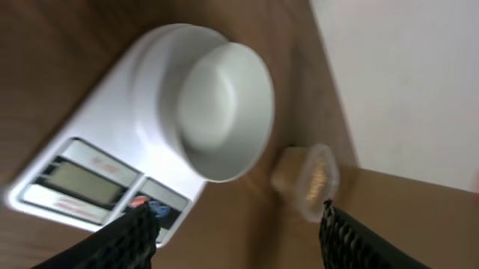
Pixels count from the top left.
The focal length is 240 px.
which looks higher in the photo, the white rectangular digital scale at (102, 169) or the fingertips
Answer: the white rectangular digital scale at (102, 169)
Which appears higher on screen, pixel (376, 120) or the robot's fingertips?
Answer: pixel (376, 120)
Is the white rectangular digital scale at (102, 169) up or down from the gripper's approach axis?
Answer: down
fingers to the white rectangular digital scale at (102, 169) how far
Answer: about 15.3 centimetres
